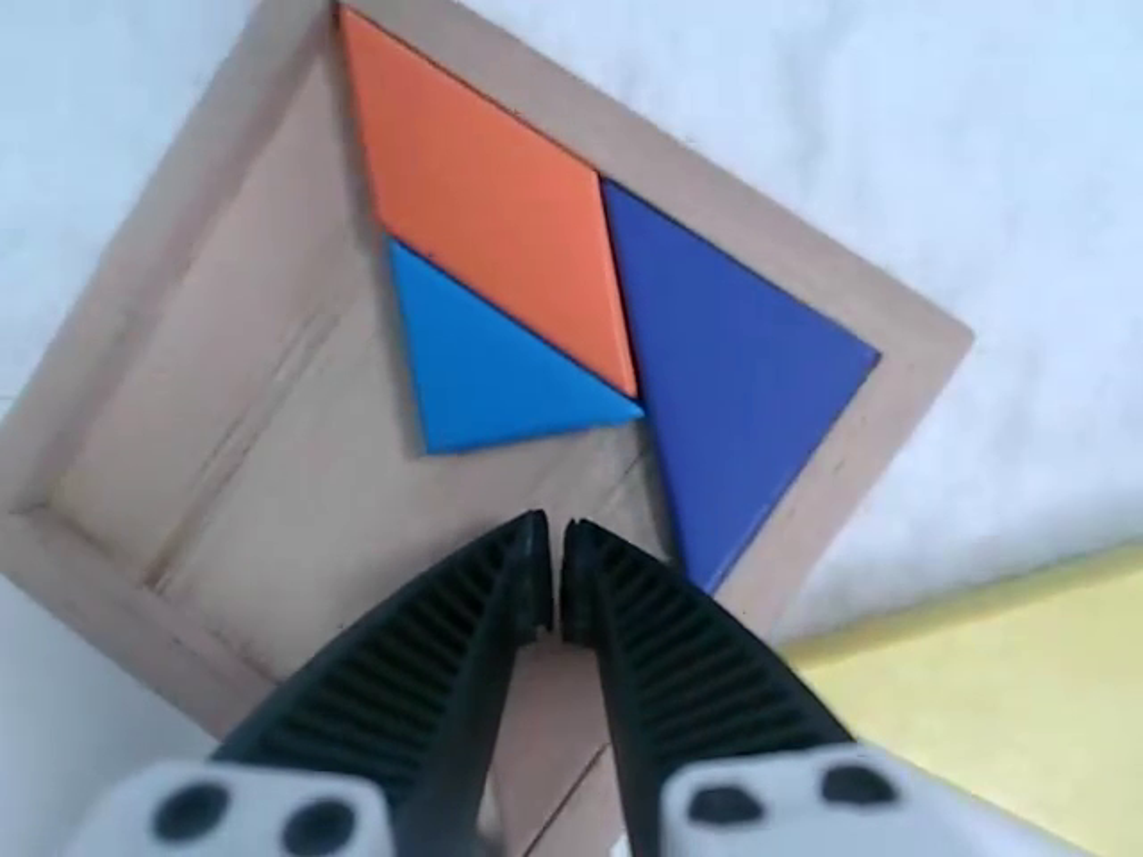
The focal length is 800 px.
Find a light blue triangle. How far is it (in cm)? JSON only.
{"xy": [484, 366], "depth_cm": 12.7}
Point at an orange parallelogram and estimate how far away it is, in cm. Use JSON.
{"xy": [484, 199], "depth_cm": 12.5}
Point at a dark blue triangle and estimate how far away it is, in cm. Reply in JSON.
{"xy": [733, 375], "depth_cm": 12.3}
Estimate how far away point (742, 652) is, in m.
0.097
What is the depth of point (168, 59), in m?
0.134
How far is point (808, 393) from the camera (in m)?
0.122
